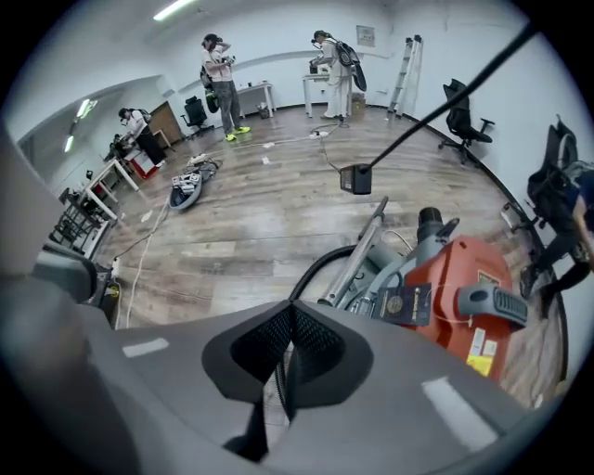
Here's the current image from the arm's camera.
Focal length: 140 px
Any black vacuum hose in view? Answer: yes
